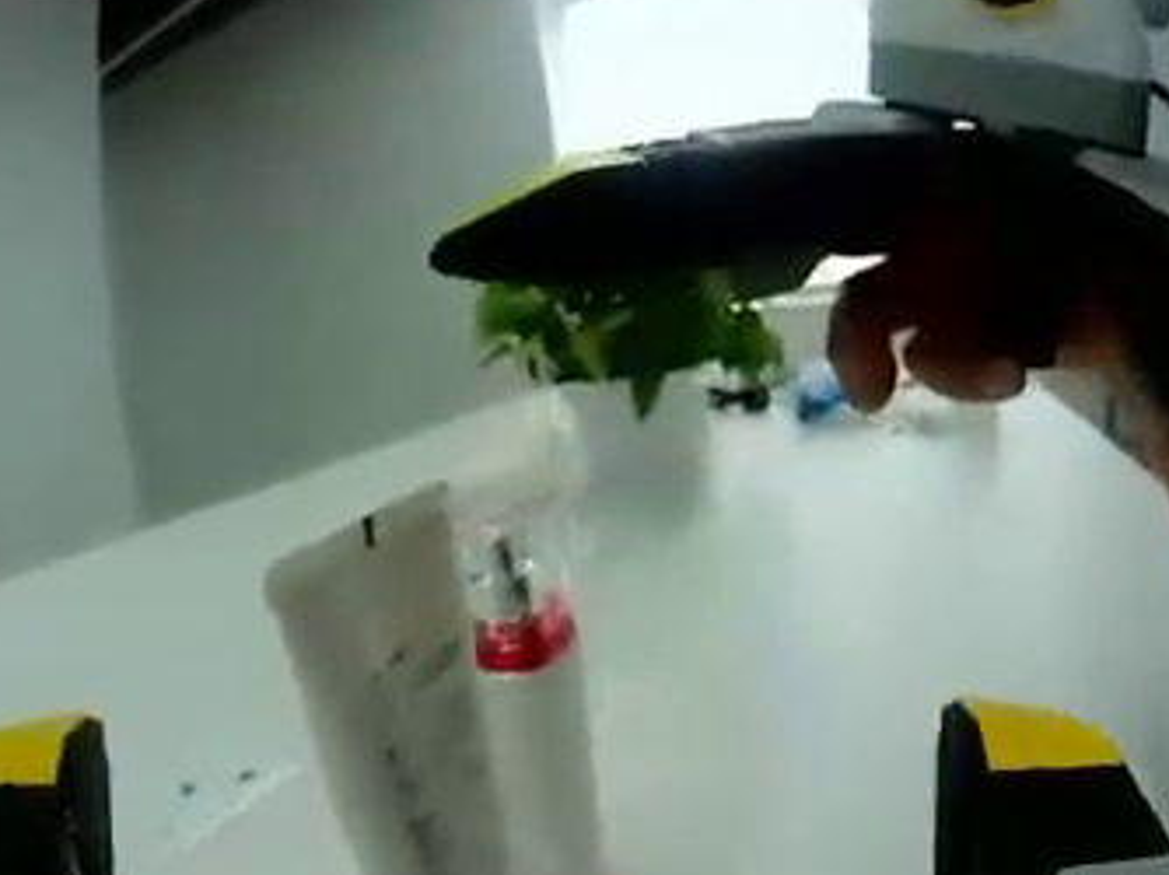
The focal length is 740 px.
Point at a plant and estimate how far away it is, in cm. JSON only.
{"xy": [642, 330], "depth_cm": 77.3}
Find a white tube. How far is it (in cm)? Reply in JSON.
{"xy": [372, 610], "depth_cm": 13.8}
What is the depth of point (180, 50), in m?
3.236
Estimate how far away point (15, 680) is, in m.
0.456
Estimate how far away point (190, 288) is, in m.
3.345
